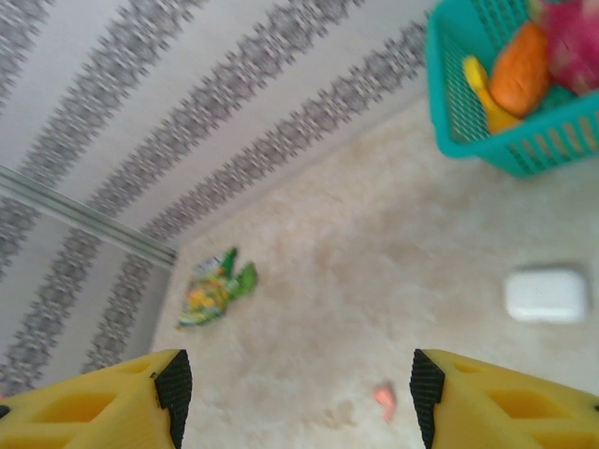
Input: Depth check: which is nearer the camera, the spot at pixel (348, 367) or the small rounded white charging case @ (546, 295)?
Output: the small rounded white charging case @ (546, 295)
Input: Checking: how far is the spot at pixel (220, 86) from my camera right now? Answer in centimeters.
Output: 56.8 cm
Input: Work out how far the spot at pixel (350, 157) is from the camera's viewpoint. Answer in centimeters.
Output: 61.3 cm
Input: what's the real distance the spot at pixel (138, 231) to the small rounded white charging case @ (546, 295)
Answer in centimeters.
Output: 85.1 cm
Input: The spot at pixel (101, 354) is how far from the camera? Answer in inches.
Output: 30.3 in
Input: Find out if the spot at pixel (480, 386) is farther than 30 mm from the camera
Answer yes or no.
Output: yes
